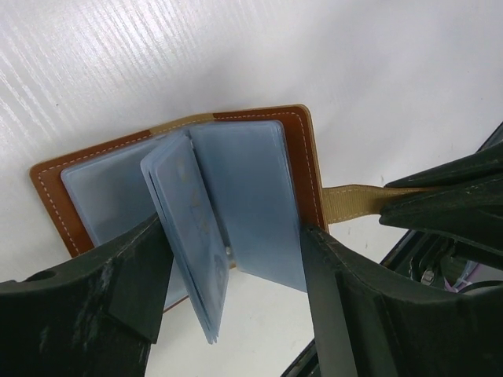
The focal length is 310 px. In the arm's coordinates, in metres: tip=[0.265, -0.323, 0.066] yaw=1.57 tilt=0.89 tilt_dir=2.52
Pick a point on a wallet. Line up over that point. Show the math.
Wallet: at (229, 181)
Where the gripper would land: (213, 218)
Gap right in the picture: about 0.002 m
Gap up in the picture: about 0.023 m
Picture right, in the arm's axes = (cos(yaw), sin(yaw)) = (cos(1.57), sin(1.57)) = (0.001, 1.000)
Picture up, in the arm's axes = (-sin(yaw), cos(yaw)) = (-1.000, 0.001)
Move = gap right * picture right + gap up * picture up = 0.002 * (0.001, 1.000) + 0.023 * (-1.000, 0.001) = (-0.023, 0.002) m
New position = tip + move = (0.265, -0.323) + (-0.023, 0.002) = (0.242, -0.321) m
Length of the move = sqrt((-0.023)^2 + 0.002^2) = 0.023 m
Lined up to begin with (within 0.02 m)? 0.023 >= 0.02, so no
